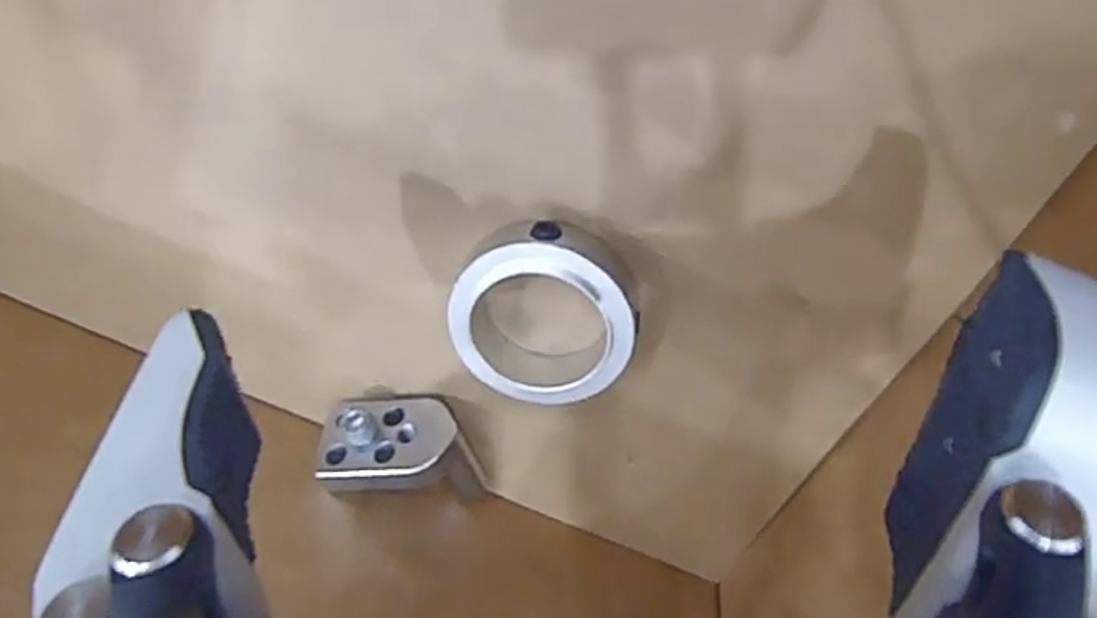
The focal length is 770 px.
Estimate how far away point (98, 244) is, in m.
0.22
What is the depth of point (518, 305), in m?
0.21
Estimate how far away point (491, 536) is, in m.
0.24
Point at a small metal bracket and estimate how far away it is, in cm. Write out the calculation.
Position in the image: (380, 443)
Endpoints: (321, 441), (470, 448)
Size in pixels = √((470 − 321)² + (448 − 441)²) = 149 px
Physical size ≈ 4.4 cm
Depth = focal length × physical size ÷ size in pixels = 770 × 4.4 ÷ 149 = 22.7 cm
